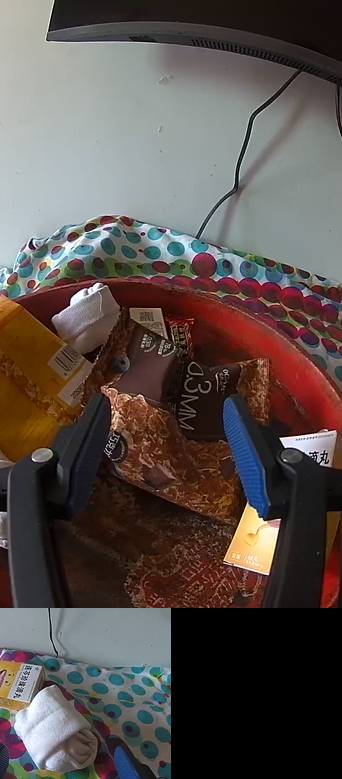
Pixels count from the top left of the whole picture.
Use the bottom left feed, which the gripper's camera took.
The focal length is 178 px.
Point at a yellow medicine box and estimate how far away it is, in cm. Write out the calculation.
Pixel: (7, 683)
Edge pixels: (2, 706), (10, 661)
Size in the image = √((10 - 2)² + (706 - 661)²) = 46 px
Real size ≈ 5.6 cm
Distance = focal length · real size / size in the image = 178 · 5.6 / 46 = 21.7 cm
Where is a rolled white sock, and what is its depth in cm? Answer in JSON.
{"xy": [58, 732], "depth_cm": 13.8}
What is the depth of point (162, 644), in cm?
24.6
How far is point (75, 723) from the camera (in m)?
0.141
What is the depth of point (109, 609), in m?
0.222
